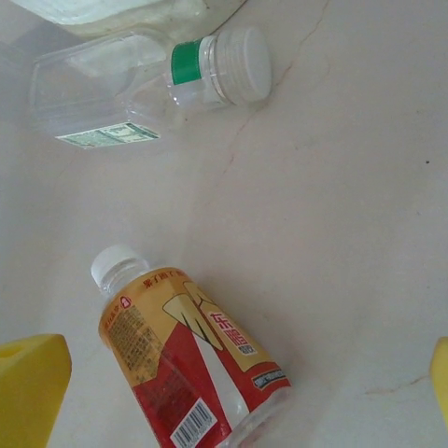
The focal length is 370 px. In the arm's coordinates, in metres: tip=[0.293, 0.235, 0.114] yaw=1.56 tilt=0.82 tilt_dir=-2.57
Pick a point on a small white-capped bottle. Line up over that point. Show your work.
Small white-capped bottle: pixel (128, 86)
Spot straight below the gripper: (354, 326)
Error right in the image ≈ -0.111 m
Error up in the image ≈ 0.136 m
Image right, in the arm's axes = (cos(yaw), sin(yaw)) = (cos(1.56), sin(1.56)) = (0.011, 1.000)
Image up, in the arm's axes = (-sin(yaw), cos(yaw)) = (-1.000, 0.011)
Move = error right × image right + error up × image up = -0.111 × (0.011, 1.000) + 0.136 × (-1.000, 0.011) = (-0.137, -0.110) m
Target = tip + move = (0.293, 0.235) + (-0.137, -0.110) = (0.156, 0.125) m
Distance to move = √((-0.137)² + (-0.110)²) = 0.176 m
Lined up before the move (within 0.02 m)? 0.176 ≥ 0.02, so no
